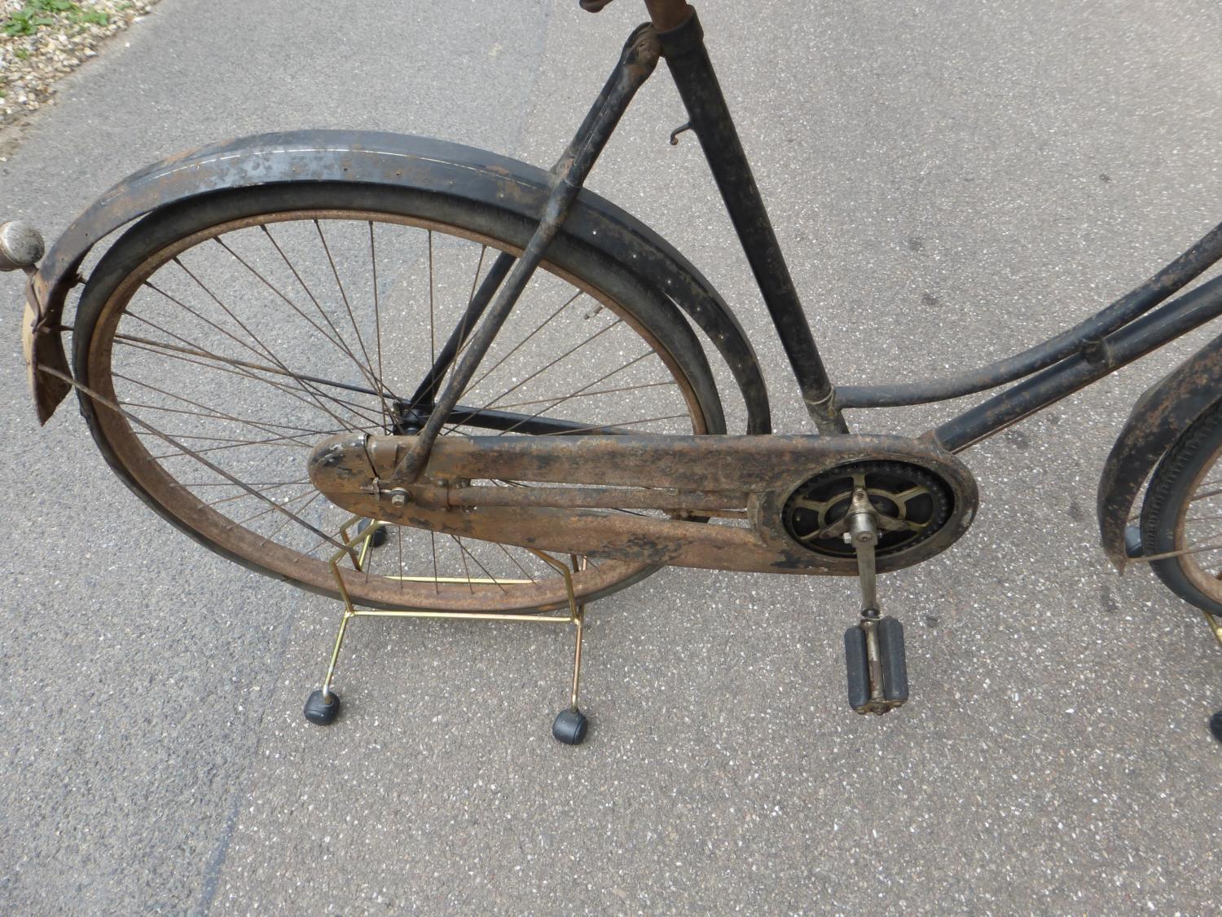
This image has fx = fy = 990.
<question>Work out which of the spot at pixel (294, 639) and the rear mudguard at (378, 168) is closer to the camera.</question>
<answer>The rear mudguard at (378, 168).</answer>
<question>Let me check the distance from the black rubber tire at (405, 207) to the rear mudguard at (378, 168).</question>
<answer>0.05 metres.</answer>
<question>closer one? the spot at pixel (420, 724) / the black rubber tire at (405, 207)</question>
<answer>The black rubber tire at (405, 207).</answer>
